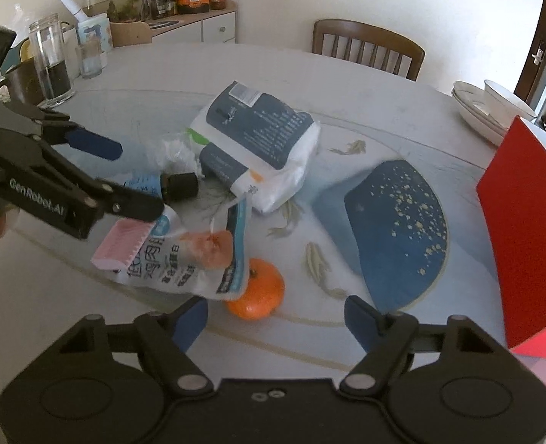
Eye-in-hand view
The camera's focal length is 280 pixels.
[request] How far is point 148,49 from me, looking through this camera?
a. 0.573 m
b. 0.074 m
c. 0.290 m
d. 0.147 m
[reply] a.
[request] Calculate the distance from point 264,376 to point 148,49.
a. 1.066 m
b. 0.745 m
c. 0.520 m
d. 1.525 m
[reply] b.
[request] Report the point-to-point distance between point 499,319 and point 104,55.
a. 0.807 m
b. 1.635 m
[reply] a.
